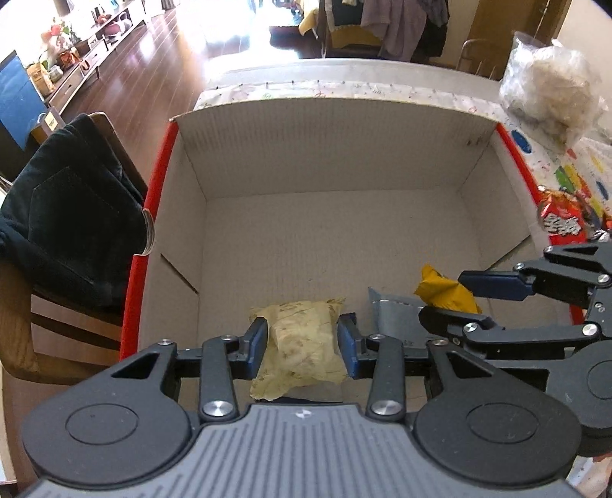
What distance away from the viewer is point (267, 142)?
0.218 metres

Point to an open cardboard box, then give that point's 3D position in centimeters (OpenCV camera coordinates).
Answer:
(325, 153), at (2.0, -8.6, 23.3)

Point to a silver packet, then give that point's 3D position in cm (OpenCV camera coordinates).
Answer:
[394, 314], at (7.0, 4.5, 20.7)

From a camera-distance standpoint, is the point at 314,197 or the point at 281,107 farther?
the point at 314,197

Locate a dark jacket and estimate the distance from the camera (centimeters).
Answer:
(69, 215), 33.0 centimeters

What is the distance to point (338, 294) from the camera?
0.773 feet

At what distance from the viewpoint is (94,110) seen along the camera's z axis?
1.611 meters

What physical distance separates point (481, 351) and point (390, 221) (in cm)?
17.5

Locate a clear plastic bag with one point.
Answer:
[547, 88]

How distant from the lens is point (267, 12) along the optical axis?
91.16 inches

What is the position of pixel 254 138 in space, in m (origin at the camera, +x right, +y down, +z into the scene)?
(-0.038, -0.094, 0.214)

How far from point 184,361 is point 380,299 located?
16.0 centimetres

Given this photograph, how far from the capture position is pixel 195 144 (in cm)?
20.8

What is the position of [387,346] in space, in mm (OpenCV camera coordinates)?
(31, 33, 96)

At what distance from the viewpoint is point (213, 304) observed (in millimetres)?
231

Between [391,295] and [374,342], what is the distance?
0.398 feet

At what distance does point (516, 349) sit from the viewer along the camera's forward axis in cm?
9.0

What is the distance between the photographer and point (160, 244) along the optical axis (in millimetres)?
159

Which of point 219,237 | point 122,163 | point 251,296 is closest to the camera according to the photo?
point 251,296

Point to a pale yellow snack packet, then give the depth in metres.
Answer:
(302,345), 0.153 metres

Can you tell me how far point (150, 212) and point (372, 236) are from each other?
18.8 cm

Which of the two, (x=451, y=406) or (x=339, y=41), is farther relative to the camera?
(x=339, y=41)
